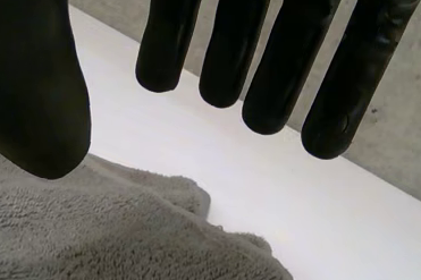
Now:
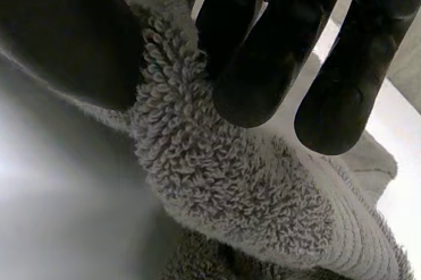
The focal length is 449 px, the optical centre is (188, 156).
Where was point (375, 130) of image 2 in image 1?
[221, 141]
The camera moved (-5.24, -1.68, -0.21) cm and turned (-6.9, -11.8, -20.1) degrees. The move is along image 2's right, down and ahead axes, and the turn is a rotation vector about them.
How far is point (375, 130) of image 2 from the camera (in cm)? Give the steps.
Same point in image 1: (221, 141)
Lens distortion: small
Corrected for the turn = (221, 141) rotated by (6.9, 11.8, 20.1) degrees = (329, 115)
Disparity in x = 329 - 375 = -46 px
Pixels from centre = 329 - 188 = 141 px
Depth = (focal length * move right - pixels from centre * move ahead) / disparity = (449 * (-5.24) - 141 * (-0.21)) / (-46) = (-2352.76 - (-29.61)) / (-46) = -2323.15 / (-46) = 50.5 cm
